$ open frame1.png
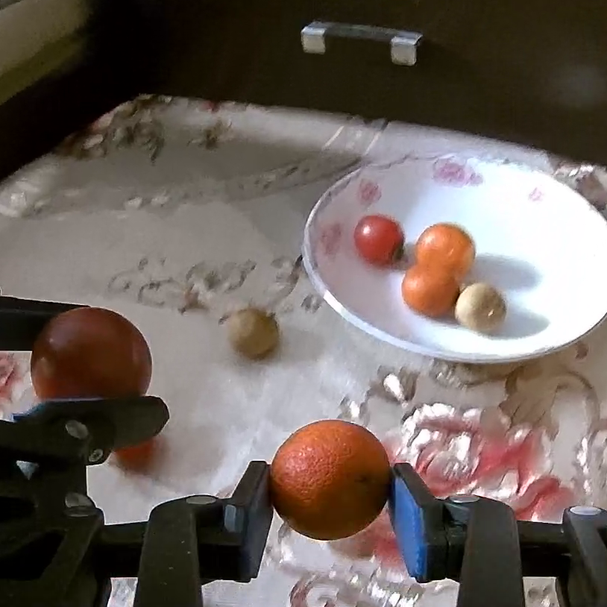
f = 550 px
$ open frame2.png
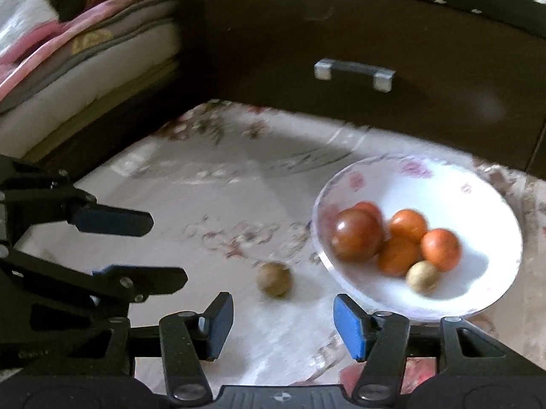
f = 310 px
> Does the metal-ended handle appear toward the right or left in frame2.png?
Right
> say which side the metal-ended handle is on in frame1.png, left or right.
Right
